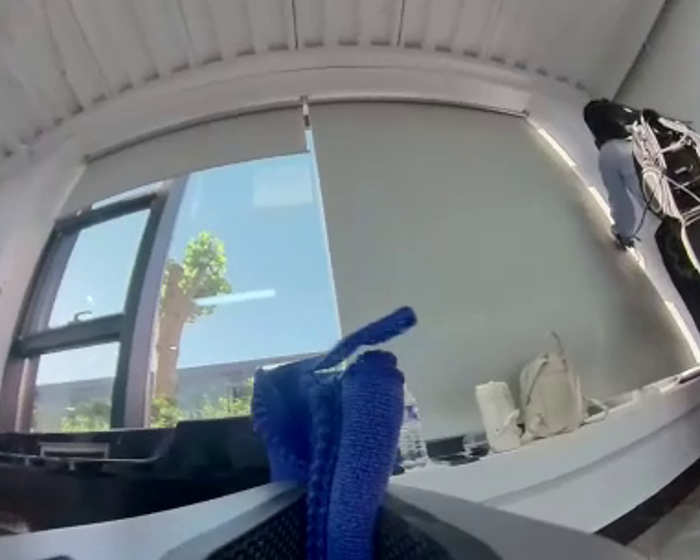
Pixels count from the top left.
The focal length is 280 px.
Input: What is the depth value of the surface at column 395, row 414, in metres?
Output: Looks like 0.080 m.
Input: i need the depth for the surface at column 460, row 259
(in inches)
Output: That's 45.1 in.
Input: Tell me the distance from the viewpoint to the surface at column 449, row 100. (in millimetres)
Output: Somewhere near 1951 mm.
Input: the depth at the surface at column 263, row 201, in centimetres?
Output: Roughly 138.5 cm.
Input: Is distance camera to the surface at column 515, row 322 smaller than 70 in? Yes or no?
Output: yes
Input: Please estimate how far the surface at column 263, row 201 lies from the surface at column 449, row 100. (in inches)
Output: Just about 63.6 in.
